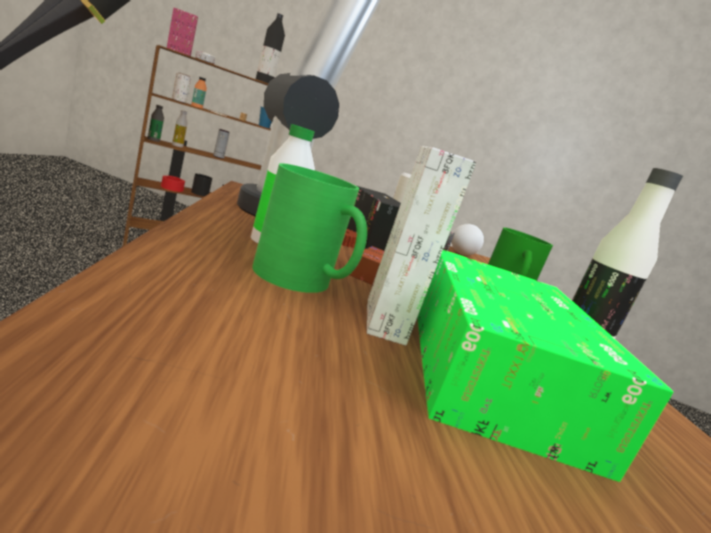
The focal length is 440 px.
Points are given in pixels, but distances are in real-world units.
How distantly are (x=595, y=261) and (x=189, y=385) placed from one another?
463mm

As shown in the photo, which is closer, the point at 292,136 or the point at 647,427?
the point at 647,427

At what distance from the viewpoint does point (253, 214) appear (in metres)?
0.689

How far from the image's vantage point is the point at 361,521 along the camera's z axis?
8.25 inches

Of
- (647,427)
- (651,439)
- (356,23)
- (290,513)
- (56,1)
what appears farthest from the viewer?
(356,23)

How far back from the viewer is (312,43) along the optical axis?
0.654 metres

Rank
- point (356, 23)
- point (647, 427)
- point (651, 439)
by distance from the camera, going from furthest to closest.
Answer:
point (356, 23) > point (651, 439) > point (647, 427)

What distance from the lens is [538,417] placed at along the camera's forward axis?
300 mm

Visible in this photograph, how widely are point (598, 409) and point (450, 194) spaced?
19.2cm

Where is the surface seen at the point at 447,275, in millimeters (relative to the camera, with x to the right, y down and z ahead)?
(84, 8, 403)

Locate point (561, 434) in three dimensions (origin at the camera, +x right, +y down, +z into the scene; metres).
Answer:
(0.140, 0.115, 0.302)

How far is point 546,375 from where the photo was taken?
0.957ft

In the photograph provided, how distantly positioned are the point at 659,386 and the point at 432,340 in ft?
0.524

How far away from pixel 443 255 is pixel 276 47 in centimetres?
195.8

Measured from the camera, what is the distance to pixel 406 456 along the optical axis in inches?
10.40

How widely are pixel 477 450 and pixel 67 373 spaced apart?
9.87 inches

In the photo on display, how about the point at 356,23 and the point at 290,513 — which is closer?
the point at 290,513

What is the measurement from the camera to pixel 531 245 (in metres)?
0.609

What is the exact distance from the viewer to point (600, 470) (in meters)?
0.306

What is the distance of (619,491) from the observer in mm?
298

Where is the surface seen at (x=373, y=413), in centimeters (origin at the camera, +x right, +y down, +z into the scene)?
(1.2, 9.8, 29.5)

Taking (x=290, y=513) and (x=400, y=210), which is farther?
(x=400, y=210)

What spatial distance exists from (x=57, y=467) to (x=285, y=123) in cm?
55.2
